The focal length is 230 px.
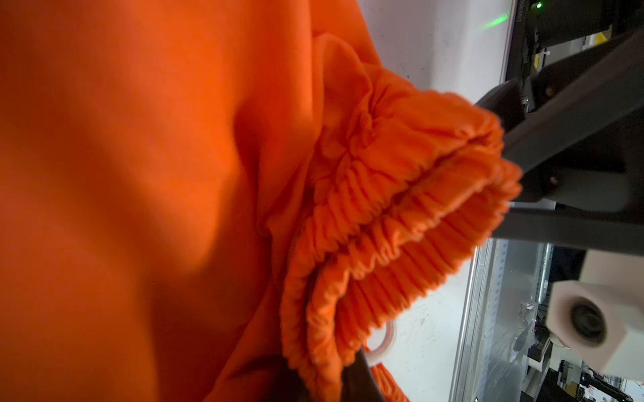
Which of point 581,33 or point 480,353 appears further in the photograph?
point 480,353

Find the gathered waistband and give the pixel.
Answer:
[401,195]

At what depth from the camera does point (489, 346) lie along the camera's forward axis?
351 mm

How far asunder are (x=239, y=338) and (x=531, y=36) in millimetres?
411

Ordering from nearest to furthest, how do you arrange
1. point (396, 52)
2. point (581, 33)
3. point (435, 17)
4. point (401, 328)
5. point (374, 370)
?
1. point (374, 370)
2. point (396, 52)
3. point (435, 17)
4. point (401, 328)
5. point (581, 33)

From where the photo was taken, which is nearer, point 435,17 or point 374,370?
point 374,370

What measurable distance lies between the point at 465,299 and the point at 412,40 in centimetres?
26.6

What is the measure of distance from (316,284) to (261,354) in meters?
0.040

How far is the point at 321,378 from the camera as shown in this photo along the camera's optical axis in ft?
0.202

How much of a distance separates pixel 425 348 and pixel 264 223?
0.712 feet

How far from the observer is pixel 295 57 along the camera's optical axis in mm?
66

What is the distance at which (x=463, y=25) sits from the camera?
0.596ft

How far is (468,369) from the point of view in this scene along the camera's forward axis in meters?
0.302

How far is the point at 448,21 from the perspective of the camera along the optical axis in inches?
6.53

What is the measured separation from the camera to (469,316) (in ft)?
0.921

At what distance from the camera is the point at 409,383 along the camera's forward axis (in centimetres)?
20.3

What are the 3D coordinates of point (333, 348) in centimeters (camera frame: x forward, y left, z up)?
(6.4, -0.3, -4.0)

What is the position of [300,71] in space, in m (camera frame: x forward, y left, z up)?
(0.067, 0.007, 0.035)
